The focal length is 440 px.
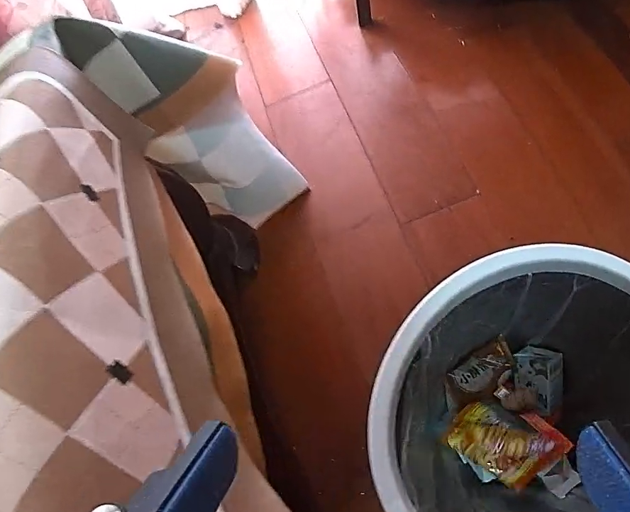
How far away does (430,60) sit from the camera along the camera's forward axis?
660mm

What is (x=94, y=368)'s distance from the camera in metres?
0.18

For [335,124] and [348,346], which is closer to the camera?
[348,346]

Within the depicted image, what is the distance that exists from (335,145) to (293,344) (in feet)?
0.98

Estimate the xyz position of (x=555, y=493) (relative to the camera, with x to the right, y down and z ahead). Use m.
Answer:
(0.222, 0.227, 0.323)

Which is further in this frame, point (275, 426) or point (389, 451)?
point (275, 426)

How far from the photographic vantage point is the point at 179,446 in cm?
20.5

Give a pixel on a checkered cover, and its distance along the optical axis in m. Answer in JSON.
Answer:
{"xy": [47, 315], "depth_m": 0.172}

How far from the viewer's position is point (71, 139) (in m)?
0.24

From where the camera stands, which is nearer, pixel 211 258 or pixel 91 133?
pixel 91 133

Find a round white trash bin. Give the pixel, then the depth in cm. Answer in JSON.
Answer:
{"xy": [395, 358], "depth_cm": 25.6}

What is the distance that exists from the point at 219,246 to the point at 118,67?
0.28 m

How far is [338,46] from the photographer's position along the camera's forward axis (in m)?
0.72

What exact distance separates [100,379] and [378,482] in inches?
6.56

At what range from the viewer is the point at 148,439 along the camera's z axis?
7.42 inches

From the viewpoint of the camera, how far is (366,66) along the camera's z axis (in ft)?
2.25

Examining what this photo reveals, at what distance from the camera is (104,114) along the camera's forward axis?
29.9cm

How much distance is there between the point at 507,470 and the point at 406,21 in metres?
0.73

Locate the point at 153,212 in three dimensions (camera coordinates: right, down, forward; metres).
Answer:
(-0.124, -0.034, 0.316)
